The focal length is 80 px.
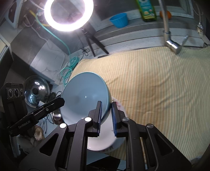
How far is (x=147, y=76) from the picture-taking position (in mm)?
246

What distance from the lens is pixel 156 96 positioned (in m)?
0.21

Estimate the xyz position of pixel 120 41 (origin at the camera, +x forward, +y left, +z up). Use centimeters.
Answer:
(44.9, -8.9, 26.4)

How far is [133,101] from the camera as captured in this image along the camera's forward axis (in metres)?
0.24

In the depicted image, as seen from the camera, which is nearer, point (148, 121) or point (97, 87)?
point (97, 87)

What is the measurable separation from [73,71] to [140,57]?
0.41 metres

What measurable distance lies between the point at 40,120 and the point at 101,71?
760 millimetres

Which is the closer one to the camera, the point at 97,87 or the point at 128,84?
the point at 97,87

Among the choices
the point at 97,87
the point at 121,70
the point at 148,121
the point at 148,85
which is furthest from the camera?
the point at 121,70

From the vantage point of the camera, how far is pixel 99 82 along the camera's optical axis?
0.14 meters

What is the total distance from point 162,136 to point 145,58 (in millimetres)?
291

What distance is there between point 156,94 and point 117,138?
0.17 m

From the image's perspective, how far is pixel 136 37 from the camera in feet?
1.27

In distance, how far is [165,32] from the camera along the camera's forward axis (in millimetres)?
197

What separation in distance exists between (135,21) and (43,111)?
1.867 feet

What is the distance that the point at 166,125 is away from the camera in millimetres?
153

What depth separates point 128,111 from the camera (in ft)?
0.76

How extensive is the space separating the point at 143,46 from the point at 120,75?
216 millimetres

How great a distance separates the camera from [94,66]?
411 millimetres

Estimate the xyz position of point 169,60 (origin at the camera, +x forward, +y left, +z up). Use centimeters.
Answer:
(21.8, -23.3, 8.6)

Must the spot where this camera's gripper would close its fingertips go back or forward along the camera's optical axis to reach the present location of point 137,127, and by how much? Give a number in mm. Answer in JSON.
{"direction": "back", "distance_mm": 66}

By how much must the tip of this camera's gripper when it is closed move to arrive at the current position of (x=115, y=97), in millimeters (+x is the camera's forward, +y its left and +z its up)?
(145, -34, -11)

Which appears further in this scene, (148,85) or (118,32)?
(118,32)

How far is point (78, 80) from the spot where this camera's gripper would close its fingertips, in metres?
0.08

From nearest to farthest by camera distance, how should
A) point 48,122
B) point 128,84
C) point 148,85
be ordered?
point 148,85 < point 128,84 < point 48,122

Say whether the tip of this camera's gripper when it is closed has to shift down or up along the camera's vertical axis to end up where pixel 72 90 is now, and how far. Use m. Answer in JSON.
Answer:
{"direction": "up", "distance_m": 0.023}

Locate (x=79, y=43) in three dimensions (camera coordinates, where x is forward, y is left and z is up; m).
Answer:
(0.550, 0.203, 0.314)
